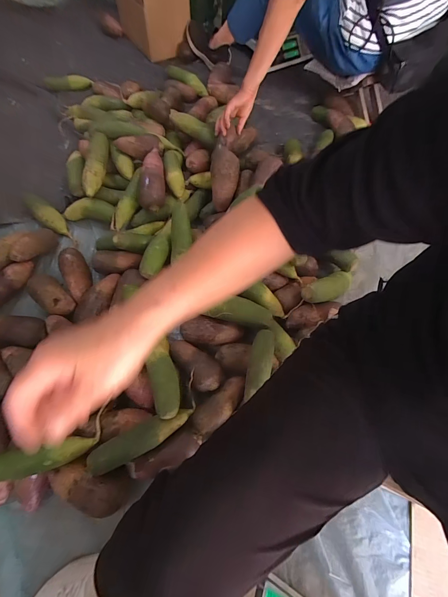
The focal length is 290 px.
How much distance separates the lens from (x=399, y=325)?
0.33 m

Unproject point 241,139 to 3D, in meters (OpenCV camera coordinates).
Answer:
(0.063, -0.565, 1.021)

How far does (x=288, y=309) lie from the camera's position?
72.4cm

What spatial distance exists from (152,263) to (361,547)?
0.74 metres

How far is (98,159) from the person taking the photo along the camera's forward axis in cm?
85.7

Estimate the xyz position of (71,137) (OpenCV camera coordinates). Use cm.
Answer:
(-54.3, -57.3, 102.5)

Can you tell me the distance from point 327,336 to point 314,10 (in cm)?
96.8

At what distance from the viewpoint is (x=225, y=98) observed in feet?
3.71

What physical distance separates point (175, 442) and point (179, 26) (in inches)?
65.80

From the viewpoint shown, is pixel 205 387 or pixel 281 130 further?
pixel 281 130

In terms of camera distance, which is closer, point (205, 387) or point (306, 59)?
point (205, 387)

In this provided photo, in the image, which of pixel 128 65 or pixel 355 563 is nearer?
pixel 355 563

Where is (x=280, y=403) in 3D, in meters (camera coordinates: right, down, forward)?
(0.069, 0.127, 0.349)

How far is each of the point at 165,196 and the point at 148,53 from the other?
108.0 centimetres

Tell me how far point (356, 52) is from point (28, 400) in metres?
1.16

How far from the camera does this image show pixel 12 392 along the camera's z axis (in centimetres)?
21.8

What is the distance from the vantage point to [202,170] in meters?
0.90

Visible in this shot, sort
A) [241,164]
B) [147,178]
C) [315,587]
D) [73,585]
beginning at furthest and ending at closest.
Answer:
[241,164], [147,178], [315,587], [73,585]

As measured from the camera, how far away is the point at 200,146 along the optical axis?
37.88 inches

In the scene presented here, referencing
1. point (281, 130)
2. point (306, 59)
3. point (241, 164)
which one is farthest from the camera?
point (306, 59)

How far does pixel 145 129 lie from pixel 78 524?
1.03m

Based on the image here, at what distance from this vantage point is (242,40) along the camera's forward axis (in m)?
1.23

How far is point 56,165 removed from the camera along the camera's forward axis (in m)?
0.98
